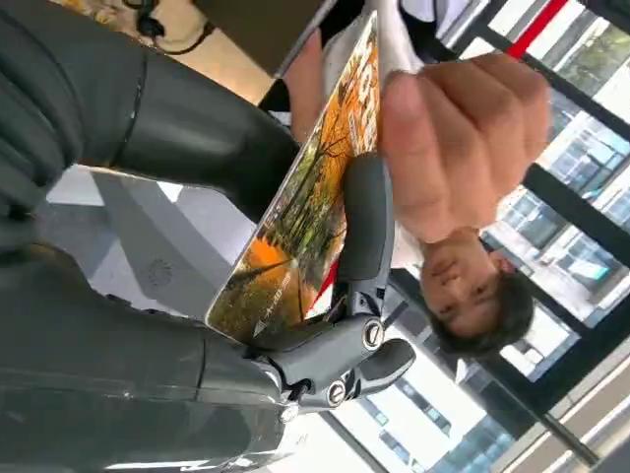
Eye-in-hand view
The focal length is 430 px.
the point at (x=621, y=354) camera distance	2.8m.
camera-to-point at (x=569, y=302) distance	2.8m.
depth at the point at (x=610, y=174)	2.8m.
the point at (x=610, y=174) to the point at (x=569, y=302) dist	0.9m.
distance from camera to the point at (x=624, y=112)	2.7m.
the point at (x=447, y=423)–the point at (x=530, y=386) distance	0.8m.
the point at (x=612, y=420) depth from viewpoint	2.8m.
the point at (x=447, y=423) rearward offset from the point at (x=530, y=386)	0.5m.
